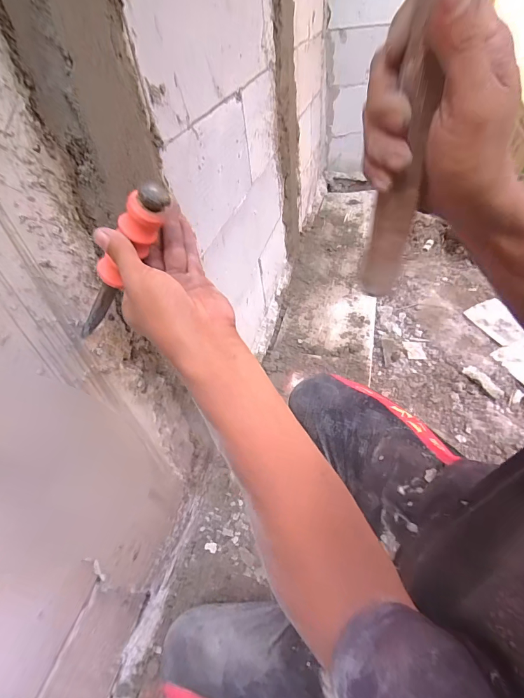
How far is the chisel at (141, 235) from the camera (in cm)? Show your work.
Edge pixels: (157, 183), (84, 338)
Physical size ≈ 16.1 cm
Size in pixels = √((157 − 84)² + (338 − 183)²) = 171 px
Focal length ≈ 360 px
Depth = focal length × physical size / size in pixels = 360 × 16.1 / 171 = 33.9 cm
